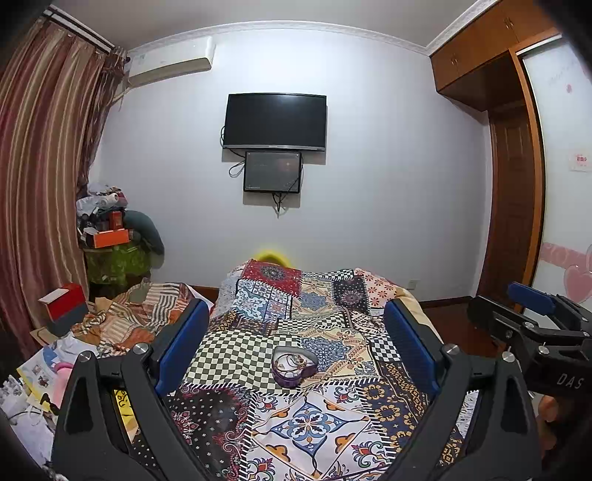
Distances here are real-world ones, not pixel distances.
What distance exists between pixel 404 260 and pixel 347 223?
61.4 centimetres

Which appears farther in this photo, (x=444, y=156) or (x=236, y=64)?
(x=444, y=156)

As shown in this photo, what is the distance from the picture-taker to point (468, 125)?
5.045 ft

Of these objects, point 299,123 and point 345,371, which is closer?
point 345,371

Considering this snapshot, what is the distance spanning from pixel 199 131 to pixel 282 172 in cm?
74.6

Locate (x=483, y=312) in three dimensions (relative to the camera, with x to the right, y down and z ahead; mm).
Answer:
(115, 45, 100)

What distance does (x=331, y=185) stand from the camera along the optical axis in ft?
5.309

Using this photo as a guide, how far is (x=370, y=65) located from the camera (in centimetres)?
143.0

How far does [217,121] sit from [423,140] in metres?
1.664

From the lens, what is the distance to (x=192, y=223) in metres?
1.628

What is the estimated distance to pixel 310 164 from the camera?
1584 mm

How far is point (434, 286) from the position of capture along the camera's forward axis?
1829mm

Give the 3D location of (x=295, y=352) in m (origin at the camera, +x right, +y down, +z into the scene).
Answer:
(-0.003, 0.257, 0.472)

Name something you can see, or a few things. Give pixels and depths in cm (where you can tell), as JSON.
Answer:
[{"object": "wardrobe", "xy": [514, 184]}, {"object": "wall TV", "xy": [275, 122], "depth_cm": 145.2}, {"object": "purple heart-shaped jewelry box", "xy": [293, 366], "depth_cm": 42.4}, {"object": "red box", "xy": [64, 303]}, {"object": "cluttered stand", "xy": [110, 236], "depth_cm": 114.7}, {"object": "patterned quilt", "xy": [303, 418], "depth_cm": 27.2}]

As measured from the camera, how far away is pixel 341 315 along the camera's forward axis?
68.1 cm

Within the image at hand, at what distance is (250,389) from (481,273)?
2.395 meters

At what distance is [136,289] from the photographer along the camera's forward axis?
1024 millimetres

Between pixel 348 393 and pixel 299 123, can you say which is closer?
pixel 348 393
